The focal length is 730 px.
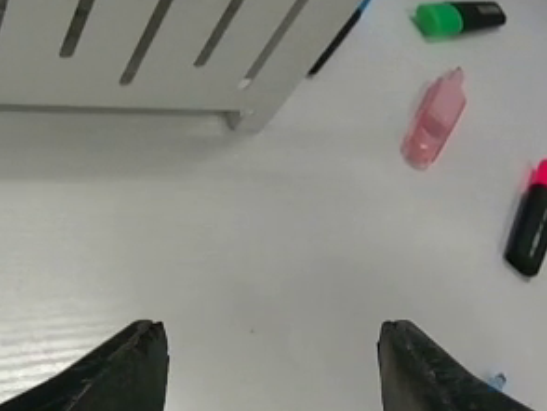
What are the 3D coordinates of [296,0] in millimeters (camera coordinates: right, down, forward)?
(10, -87, 318)

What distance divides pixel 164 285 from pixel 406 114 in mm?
229

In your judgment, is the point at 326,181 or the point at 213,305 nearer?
the point at 213,305

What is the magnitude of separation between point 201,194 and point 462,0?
348 mm

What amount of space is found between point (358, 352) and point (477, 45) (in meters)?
0.32

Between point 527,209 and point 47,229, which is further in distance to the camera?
point 527,209

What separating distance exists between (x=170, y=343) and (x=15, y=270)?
0.228 feet

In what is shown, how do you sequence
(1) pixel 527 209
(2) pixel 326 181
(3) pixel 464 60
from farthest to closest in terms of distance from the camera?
(3) pixel 464 60 → (1) pixel 527 209 → (2) pixel 326 181

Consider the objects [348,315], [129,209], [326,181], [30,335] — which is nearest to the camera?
[30,335]

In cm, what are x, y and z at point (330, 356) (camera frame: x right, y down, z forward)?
(2.7, 7.3, 34.8)

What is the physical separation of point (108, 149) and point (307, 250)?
0.11 meters

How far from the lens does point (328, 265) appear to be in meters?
0.38

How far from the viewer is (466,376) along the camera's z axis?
0.11 m

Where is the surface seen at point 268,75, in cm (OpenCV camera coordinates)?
(-0.2, -6.3, 35.9)

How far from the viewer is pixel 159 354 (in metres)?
0.14

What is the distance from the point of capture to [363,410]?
34.0cm

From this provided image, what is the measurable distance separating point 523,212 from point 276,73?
212mm

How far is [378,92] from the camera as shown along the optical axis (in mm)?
479

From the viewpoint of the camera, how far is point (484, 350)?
15.78 inches

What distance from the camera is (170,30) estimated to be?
12.09 inches

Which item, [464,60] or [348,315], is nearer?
[348,315]

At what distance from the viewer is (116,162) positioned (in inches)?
13.69

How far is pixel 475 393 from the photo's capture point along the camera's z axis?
0.10m
